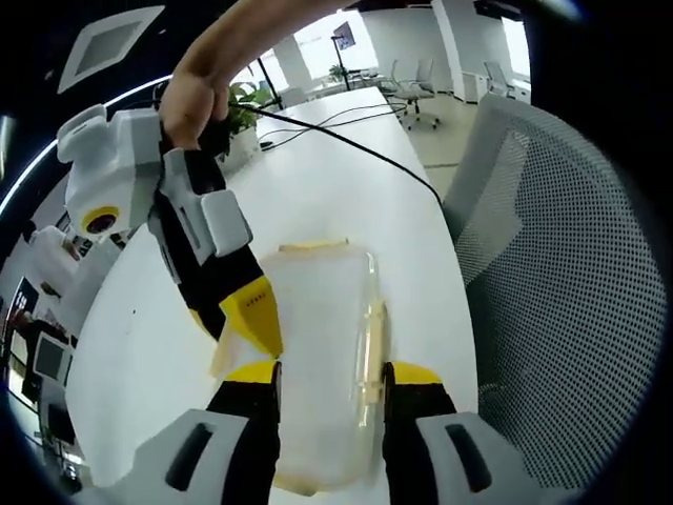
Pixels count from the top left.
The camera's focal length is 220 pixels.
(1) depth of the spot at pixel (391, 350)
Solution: It's roughly 7.1 inches from the lens.
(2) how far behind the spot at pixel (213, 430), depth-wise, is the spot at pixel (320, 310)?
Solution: 7.2 inches, approximately.
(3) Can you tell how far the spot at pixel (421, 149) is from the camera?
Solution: Roughly 79.2 inches from the viewpoint.
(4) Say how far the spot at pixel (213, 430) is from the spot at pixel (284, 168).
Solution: Around 21.6 inches.
